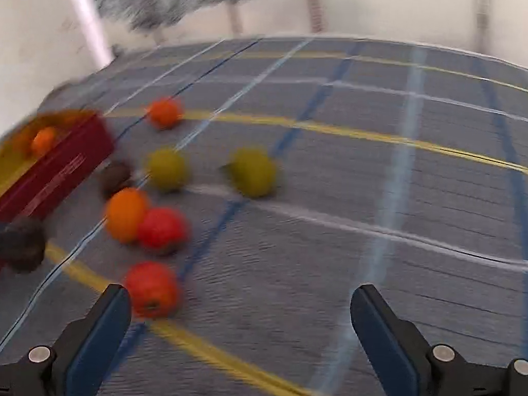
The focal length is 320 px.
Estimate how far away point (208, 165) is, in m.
0.277
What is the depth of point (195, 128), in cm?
33.6
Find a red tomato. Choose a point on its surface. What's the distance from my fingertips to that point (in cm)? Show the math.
Where the fingertips would meet: pixel (242, 290), depth ≈ 12.9 cm
Red tomato: pixel (151, 289), depth ≈ 16.0 cm
Forward = object depth − fingertip depth = 16.0 − 12.9 = 3.1 cm
Right of the fingertips ≈ -4.8 cm
Down from the fingertips ≈ 0.9 cm
Total distance = √(forward² + right² + down²) = √(3.1² + (-4.8)² + 0.9²) = 5.8 cm
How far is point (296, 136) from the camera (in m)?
0.283
